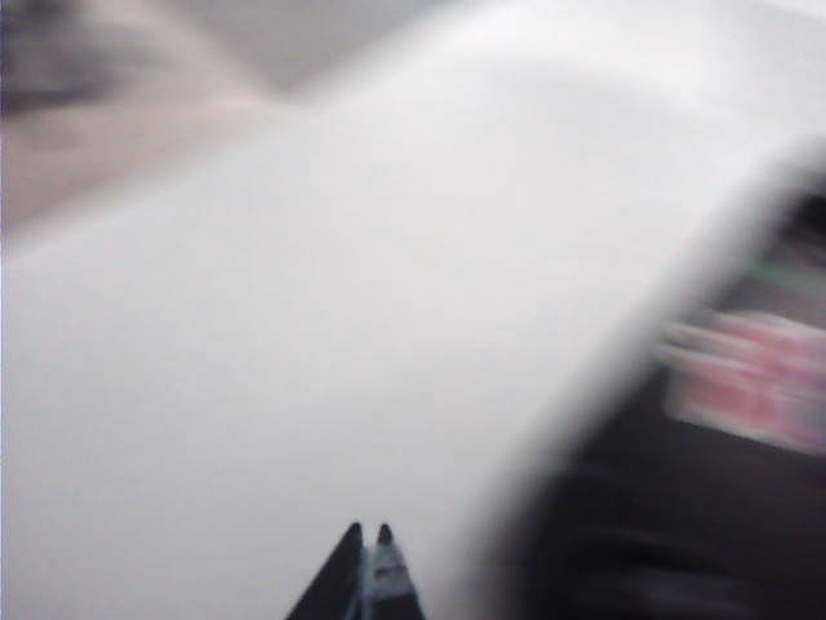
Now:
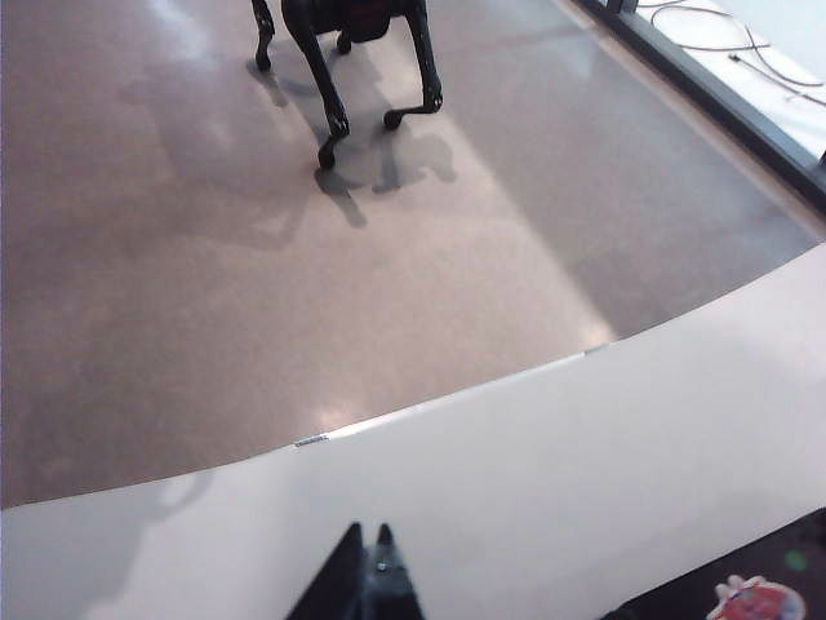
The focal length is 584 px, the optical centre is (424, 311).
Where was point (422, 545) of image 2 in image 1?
[92, 491]
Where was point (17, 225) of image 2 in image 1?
out of view
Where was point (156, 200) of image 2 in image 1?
out of view
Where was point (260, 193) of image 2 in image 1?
out of view
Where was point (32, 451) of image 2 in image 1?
out of view
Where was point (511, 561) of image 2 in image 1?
[308, 452]
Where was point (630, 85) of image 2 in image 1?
out of view
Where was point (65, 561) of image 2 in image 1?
out of view
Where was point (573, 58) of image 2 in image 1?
out of view
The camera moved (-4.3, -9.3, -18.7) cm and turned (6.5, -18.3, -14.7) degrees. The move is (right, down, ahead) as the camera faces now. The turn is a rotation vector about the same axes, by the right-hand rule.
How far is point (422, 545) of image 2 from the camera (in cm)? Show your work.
Match in image 1: (92, 491)
Lens distortion: small
Without the rotation = (92, 491) rotated by (-6.5, 18.3, 14.7) degrees = (261, 477)
Shift in x = 261 - 422 = -161 px
Pixels from centre = 261 - 424 = -163 px
Depth = (focal length · move right - pixels from centre · move ahead) / shift = (584 · (-4.3) - (-163) · (-18.7)) / (-161) = (-2511.2 - 3048.1) / (-161) = -5559.3 / (-161) = 34.5 cm
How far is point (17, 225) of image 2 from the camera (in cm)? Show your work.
Match in image 1: out of view, so can't triangulate
Depth ≈ 141.5 cm
